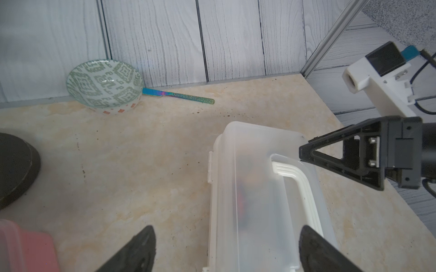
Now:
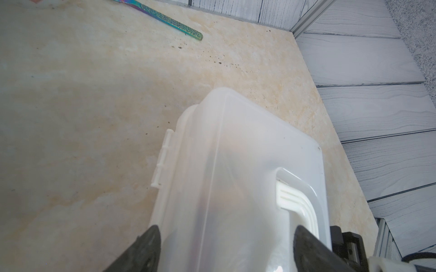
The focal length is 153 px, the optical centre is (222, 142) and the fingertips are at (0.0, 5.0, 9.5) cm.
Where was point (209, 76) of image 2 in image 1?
[219, 127]
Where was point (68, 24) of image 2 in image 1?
[135, 116]
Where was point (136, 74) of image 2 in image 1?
[168, 136]
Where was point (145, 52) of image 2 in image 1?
[175, 121]
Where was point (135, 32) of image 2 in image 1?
[169, 110]
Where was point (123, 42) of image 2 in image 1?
[162, 118]
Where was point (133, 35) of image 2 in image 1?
[168, 112]
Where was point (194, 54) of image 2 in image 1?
[207, 114]
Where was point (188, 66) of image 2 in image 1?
[203, 124]
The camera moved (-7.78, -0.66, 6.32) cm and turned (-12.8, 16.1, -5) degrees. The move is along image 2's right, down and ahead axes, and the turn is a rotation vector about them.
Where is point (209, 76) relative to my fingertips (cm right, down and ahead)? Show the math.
Same point in image 1: (219, 127)
Lens distortion: small
Without the rotation = (219, 127) rotated by (12.8, -16.1, 5) degrees = (176, 87)
Disparity in x = 176 - 209 = -33 px
Pixels from centre = 176 - 222 = -46 px
Depth = (focal length × move right - pixels from centre × move ahead) / disparity = (153 × (-7.78) - (-46) × 6.32) / (-33) = (-1190.34 - (-290.72)) / (-33) = -899.62 / (-33) = 27.3 cm
Right of the camera ≈ -2.3 cm
Down from the camera ≈ -11.0 cm
Offset = (right, down, depth) - fingertips = (-2.3, -11.0, 27.3) - (0.0, 5.0, 9.5) = (-2.3, -16.0, 17.8) cm
Between the fingers? no
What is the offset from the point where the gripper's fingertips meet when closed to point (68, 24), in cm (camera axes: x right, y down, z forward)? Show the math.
Same point in image 1: (135, 116)
Lens distortion: small, but non-square pixels can throw off triangulation
Depth by eye ≈ 17.8 cm
Right of the camera ≈ -18.0 cm
Down from the camera ≈ -13.0 cm
Offset = (right, down, depth) - fingertips = (-18.0, -13.0, 17.8) - (0.0, 5.0, 9.5) = (-18.0, -18.0, 8.3) cm
Between the fingers? no
